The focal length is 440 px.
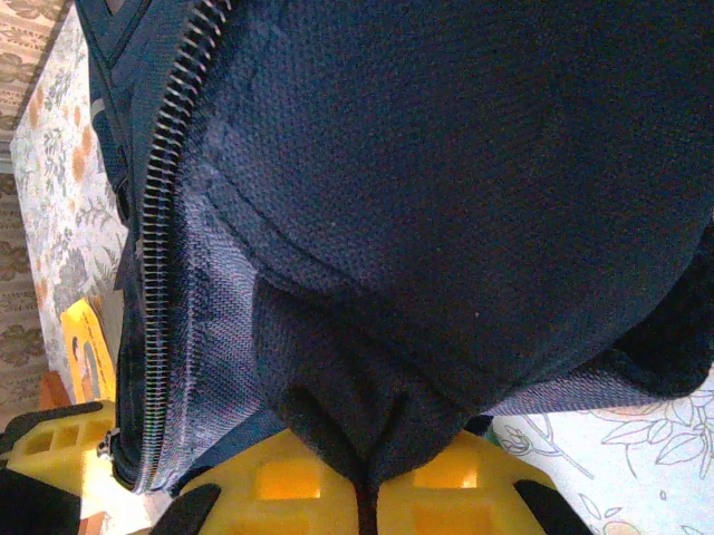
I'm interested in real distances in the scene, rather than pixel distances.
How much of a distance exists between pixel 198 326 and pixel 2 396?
0.798 metres

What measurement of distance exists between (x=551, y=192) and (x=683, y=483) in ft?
0.457

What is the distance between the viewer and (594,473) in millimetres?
167

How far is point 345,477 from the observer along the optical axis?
6.5 centimetres

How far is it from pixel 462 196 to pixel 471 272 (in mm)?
13

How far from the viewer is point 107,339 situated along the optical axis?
38.4 centimetres

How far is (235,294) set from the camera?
8.3 cm

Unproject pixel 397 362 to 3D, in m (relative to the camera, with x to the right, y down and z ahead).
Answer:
(0.006, 0.016, 0.073)

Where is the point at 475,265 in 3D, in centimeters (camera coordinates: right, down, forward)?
(1.9, 0.0, 7.3)

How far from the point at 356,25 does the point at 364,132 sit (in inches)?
0.62

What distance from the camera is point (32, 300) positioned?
0.723 metres

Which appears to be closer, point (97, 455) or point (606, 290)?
point (606, 290)

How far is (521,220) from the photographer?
73mm

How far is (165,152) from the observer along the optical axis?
6.9 centimetres

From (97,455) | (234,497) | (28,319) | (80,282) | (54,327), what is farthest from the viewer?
(28,319)

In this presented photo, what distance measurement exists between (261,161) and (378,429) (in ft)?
0.157

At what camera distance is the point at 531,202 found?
73 millimetres

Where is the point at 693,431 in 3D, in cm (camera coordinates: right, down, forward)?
(11.2, 5.6, 14.5)

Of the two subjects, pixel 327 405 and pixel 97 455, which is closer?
pixel 327 405

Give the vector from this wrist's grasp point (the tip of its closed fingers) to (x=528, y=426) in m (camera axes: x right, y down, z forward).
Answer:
(0.069, 0.031, 0.089)

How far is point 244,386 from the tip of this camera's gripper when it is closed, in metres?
0.029

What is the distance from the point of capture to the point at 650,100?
0.244 ft

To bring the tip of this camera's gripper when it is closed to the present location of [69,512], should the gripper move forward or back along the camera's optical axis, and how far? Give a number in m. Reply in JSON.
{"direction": "forward", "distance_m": 0.112}

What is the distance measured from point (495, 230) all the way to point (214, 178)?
0.154ft

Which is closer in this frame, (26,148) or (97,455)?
(97,455)

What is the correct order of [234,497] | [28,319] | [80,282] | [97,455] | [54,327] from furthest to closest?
[28,319] > [54,327] > [80,282] > [97,455] > [234,497]

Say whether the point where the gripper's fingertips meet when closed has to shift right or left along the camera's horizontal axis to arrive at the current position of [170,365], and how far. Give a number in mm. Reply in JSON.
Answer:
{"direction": "left", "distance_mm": 41}
